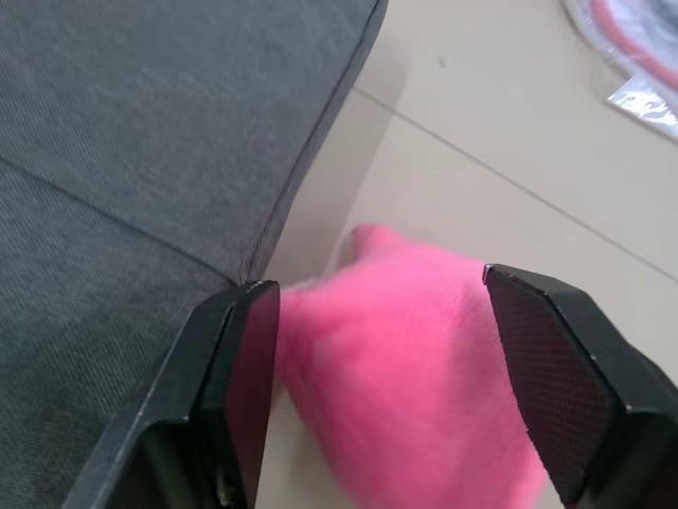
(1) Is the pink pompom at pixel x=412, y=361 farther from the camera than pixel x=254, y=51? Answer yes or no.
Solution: no
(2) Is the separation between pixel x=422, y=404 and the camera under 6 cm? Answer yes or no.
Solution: no
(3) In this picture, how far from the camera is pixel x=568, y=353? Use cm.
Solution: 6.6 cm
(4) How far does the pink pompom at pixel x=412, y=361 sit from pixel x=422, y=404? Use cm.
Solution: 1.1 cm
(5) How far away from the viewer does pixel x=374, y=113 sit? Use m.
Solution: 0.233 m
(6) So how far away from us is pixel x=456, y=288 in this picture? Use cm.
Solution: 11.8 cm
